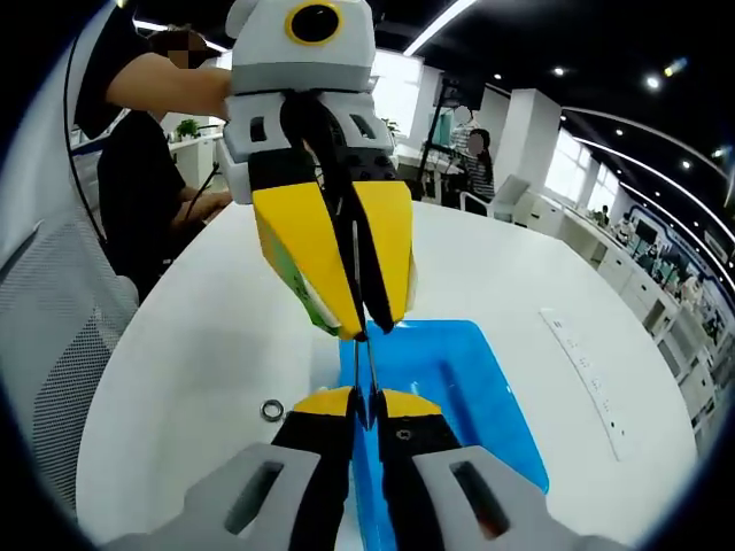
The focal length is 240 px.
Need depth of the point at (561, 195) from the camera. 3.502 metres.
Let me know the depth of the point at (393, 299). 0.065 metres.
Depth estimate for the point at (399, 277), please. 0.067 metres.
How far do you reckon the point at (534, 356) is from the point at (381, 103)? 4.295 metres.
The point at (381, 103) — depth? 3.276 metres.
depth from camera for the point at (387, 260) 0.068 metres.
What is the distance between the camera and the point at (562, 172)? 3.335 metres.
